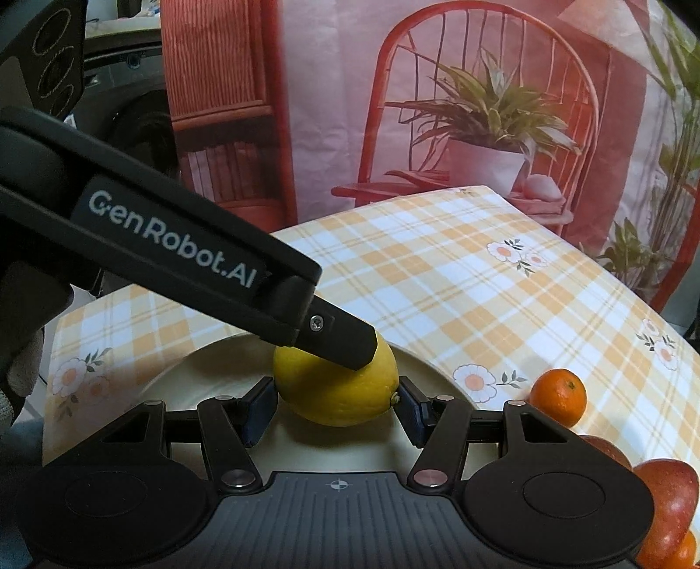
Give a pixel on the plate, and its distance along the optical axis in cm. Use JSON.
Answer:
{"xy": [210, 363], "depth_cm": 17.7}

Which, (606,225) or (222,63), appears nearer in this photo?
(222,63)

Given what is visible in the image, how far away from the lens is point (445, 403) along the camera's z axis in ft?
0.316

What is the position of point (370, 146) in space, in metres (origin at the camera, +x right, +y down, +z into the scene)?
(0.055, -0.249, 0.466)

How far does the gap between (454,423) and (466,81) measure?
1.624 ft

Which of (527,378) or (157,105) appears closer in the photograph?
(527,378)

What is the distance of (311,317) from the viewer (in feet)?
0.334

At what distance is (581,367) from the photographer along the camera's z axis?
18.9 cm

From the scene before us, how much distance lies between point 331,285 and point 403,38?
38.5 centimetres

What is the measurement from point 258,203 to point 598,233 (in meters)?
0.678

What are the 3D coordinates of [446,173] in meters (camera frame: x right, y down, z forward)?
(0.182, -0.214, 0.480)

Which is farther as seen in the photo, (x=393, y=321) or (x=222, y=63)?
(x=222, y=63)

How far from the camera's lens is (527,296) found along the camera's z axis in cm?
25.0

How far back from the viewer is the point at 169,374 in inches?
6.55

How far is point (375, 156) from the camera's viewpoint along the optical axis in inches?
18.83

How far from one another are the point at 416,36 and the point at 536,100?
211 millimetres

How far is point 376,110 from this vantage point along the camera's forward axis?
425 millimetres

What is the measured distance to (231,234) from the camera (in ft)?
0.182
